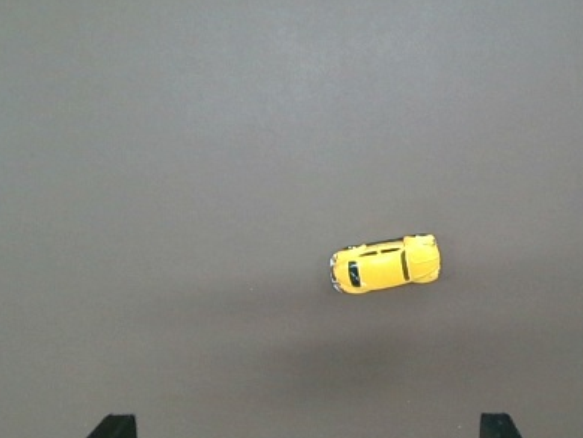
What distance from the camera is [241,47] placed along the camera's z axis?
22.51 inches

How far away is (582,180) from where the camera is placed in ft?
1.841

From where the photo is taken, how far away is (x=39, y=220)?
610 mm

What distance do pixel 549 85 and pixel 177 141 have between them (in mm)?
376

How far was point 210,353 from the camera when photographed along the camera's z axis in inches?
24.19

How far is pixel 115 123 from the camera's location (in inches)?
23.28

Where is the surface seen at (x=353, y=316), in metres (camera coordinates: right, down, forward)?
(0.065, 0.100, 0.598)

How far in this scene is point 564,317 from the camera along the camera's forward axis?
0.580m

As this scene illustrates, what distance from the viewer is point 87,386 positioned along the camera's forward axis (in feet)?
2.064

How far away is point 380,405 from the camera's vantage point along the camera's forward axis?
60.8cm

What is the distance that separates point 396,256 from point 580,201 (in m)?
0.200

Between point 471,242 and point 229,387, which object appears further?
point 229,387

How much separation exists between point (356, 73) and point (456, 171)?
14.0 cm

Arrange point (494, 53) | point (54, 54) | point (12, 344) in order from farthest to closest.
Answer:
1. point (12, 344)
2. point (54, 54)
3. point (494, 53)

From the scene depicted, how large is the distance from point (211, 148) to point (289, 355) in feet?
0.742

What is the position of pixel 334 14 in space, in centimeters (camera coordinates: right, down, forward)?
(4.2, -20.1, 56.0)

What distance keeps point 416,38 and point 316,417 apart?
403mm

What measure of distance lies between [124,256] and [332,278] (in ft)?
0.697

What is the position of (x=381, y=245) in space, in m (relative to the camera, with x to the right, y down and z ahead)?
(0.090, 0.026, 0.570)

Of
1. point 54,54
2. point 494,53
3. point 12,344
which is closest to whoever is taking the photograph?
point 494,53

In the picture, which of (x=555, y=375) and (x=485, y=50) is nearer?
(x=485, y=50)

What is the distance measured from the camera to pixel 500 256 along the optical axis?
578 mm
